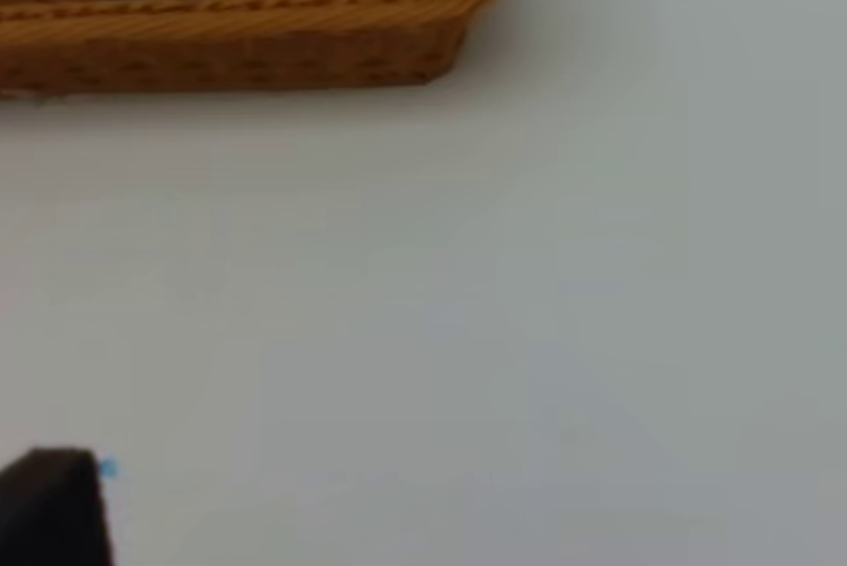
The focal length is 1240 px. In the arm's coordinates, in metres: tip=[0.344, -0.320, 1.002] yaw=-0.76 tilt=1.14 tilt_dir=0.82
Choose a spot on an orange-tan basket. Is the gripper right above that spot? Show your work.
Orange-tan basket: pixel (382, 17)
Where the gripper would land: below the picture
Offset right in the picture ≈ -0.061 m
Offset up in the picture ≈ 0.308 m
Picture right, in the arm's axes = (cos(yaw), sin(yaw)) = (cos(-0.76), sin(-0.76)) = (0.725, -0.689)
Picture up, in the arm's axes = (-sin(yaw), cos(yaw)) = (0.689, 0.725)
Move = offset right × picture right + offset up × picture up = -0.061 × (0.725, -0.689) + 0.308 × (0.689, 0.725) = (0.168, 0.265) m
Target = tip + move = (0.344, -0.320) + (0.168, 0.265) = (0.512, -0.055) m
Distance to move = √(0.168² + 0.265²) = 0.314 m
Lined up (within 0.02 m)? 0.314 ≥ 0.02, so no
